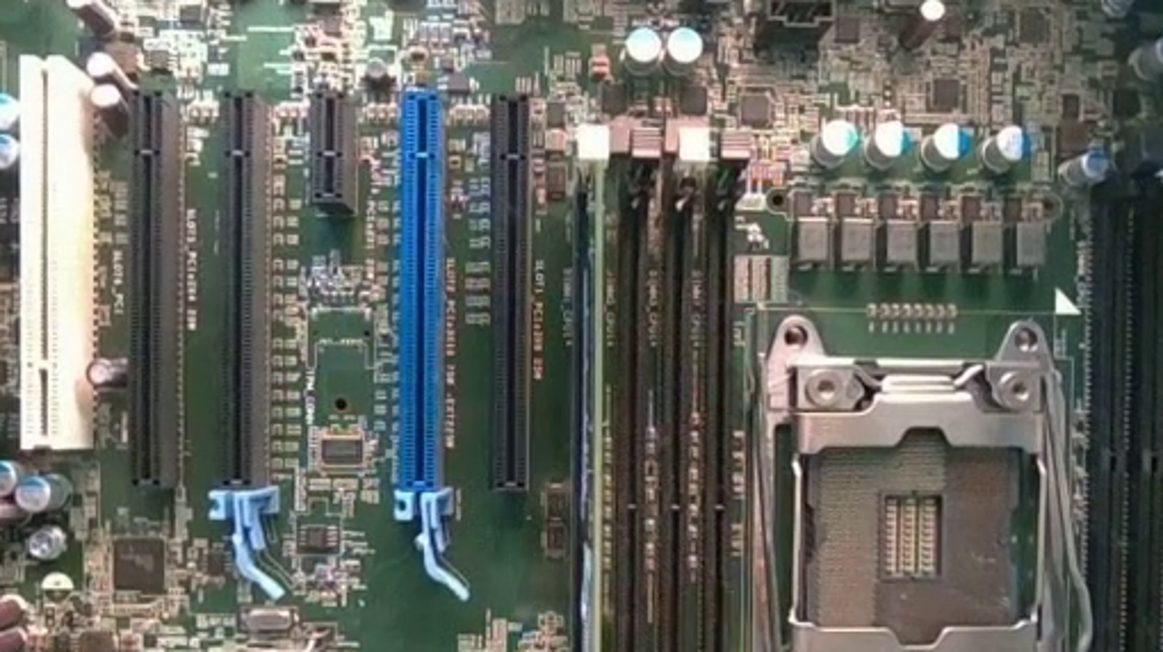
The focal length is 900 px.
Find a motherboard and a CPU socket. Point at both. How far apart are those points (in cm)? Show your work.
Motherboard: at (689, 347), depth ≈ 21.1 cm
CPU socket: at (917, 577), depth ≈ 21.3 cm
Offset across the image ≈ 7.7 cm
Depth offset = 21.3 − 21.1 = 0.2 cm
Total distance = √(offset across the image² + depth offset²) = √(7.7² + 0.2²) = 7.7 cm
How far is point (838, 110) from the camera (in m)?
0.213
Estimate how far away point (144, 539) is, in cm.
20.9
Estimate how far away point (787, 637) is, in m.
0.212
